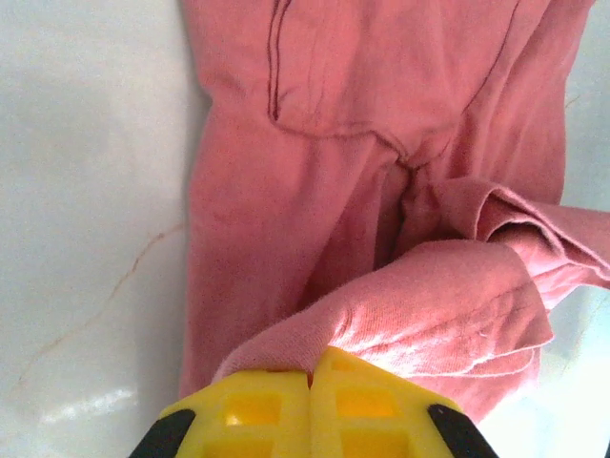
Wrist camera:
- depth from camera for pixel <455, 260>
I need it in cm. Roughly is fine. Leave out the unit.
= 12
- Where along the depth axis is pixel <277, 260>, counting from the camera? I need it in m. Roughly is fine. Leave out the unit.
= 0.15
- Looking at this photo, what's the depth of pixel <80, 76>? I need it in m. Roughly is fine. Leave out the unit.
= 0.11
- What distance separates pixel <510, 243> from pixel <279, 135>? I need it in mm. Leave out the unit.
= 102
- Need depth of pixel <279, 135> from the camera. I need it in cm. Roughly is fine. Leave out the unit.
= 14
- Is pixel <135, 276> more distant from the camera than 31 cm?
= no
